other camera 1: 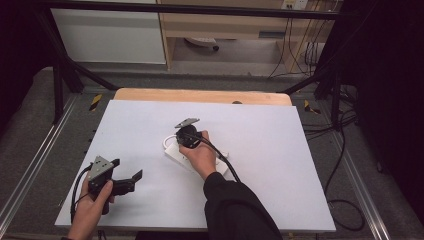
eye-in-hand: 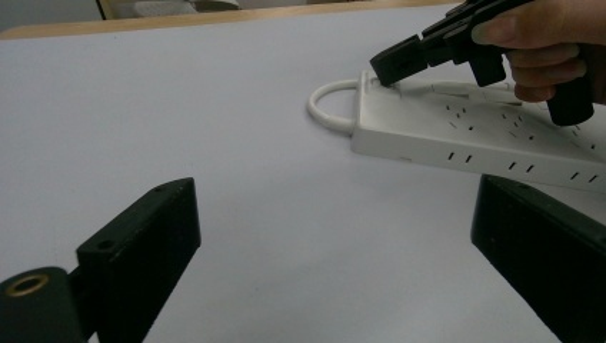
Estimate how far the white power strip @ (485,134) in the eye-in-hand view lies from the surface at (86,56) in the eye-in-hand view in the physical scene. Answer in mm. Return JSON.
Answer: {"value_mm": 366}
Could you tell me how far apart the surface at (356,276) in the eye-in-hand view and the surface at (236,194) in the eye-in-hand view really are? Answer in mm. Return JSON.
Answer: {"value_mm": 89}
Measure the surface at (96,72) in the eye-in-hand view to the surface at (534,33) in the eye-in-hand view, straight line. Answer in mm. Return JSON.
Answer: {"value_mm": 341}
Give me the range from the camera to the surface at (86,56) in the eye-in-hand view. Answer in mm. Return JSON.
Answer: {"value_mm": 304}
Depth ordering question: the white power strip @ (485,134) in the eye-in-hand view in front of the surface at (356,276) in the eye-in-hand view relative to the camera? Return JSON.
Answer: {"value": false}
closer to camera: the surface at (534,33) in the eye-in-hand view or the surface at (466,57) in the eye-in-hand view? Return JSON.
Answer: {"value": "surface at (534,33) in the eye-in-hand view"}
